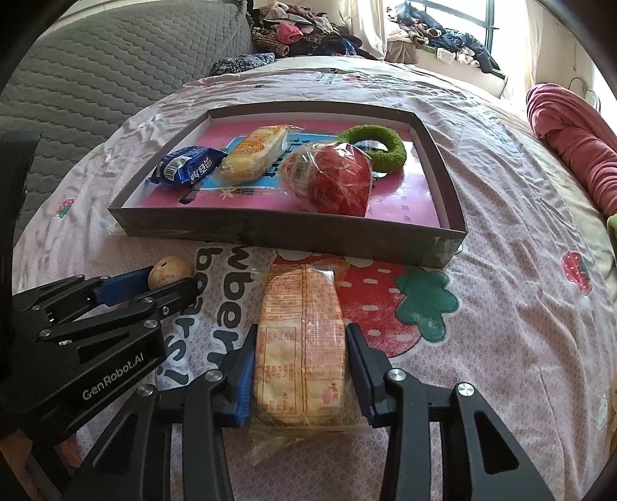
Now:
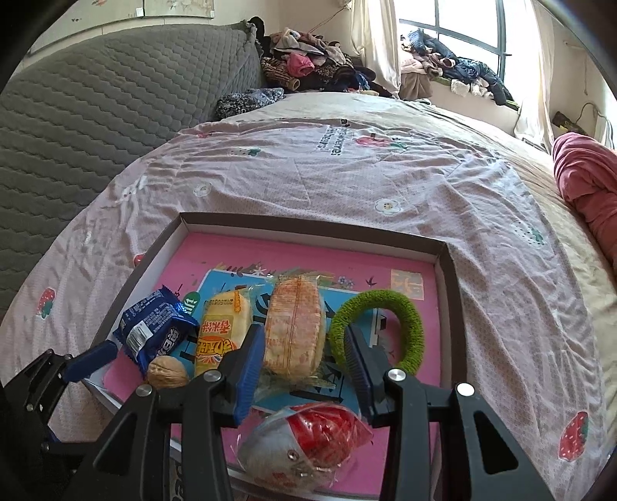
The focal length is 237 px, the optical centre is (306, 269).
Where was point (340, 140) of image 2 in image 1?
[330, 79]
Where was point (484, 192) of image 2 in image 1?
[452, 109]
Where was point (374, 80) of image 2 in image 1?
[361, 47]
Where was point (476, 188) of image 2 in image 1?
[445, 105]
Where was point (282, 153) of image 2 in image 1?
[282, 85]
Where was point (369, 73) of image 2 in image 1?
[355, 41]
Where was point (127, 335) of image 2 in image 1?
[166, 166]
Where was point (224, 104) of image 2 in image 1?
[220, 66]
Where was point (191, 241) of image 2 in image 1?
[216, 128]
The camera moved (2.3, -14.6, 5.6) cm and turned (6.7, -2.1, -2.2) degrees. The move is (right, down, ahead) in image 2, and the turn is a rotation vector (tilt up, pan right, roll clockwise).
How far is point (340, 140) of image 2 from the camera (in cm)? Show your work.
In image 1: (330, 79)
Lens distortion: too large to triangulate
Depth by eye: about 44.3 cm
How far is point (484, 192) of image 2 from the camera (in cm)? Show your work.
In image 1: (452, 109)
Lens distortion: too large to triangulate
Depth by eye: about 29.8 cm
